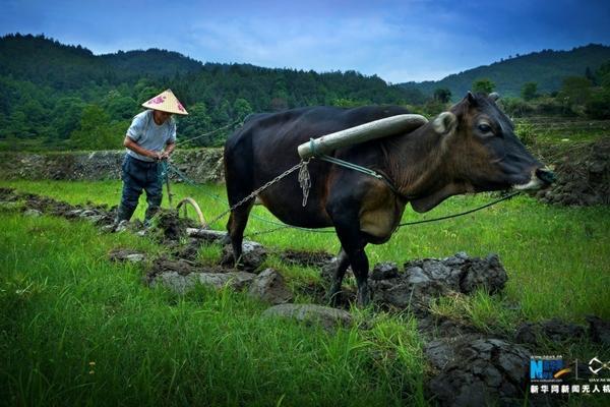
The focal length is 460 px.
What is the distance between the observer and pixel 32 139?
60938 mm

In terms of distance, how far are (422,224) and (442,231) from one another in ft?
3.26

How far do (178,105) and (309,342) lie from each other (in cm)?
499

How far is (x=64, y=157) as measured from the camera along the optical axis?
24.6m

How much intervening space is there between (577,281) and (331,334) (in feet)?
9.26

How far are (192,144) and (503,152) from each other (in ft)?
81.9

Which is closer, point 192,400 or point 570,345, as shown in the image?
point 192,400

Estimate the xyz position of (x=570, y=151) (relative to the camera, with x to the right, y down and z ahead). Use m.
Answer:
(6.84, -1.35, 11.95)

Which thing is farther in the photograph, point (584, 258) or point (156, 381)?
point (584, 258)

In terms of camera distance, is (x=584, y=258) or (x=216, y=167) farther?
(x=216, y=167)

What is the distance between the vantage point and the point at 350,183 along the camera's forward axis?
4082mm

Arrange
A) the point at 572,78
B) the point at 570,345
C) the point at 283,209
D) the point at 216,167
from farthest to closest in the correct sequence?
the point at 572,78, the point at 216,167, the point at 283,209, the point at 570,345

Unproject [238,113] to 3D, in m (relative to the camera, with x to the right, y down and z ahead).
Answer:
(-7.74, -10.46, 54.00)

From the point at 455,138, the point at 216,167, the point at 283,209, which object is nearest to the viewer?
the point at 455,138

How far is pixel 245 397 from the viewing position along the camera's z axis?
8.05 feet

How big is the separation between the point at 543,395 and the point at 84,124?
4704 centimetres

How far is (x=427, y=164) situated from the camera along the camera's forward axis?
13.1 feet

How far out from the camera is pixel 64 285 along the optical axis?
3.88m

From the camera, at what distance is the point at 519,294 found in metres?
4.41

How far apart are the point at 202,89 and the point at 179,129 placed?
3363cm

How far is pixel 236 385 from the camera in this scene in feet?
8.04

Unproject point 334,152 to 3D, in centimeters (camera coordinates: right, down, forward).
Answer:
(28, -48, 434)

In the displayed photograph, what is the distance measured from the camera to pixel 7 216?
754 cm
